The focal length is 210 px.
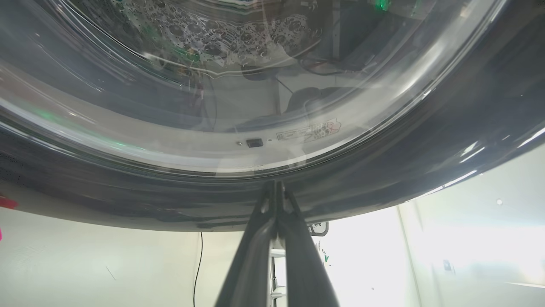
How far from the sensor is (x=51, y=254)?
416mm

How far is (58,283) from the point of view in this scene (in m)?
0.413

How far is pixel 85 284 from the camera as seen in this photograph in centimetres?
48.1
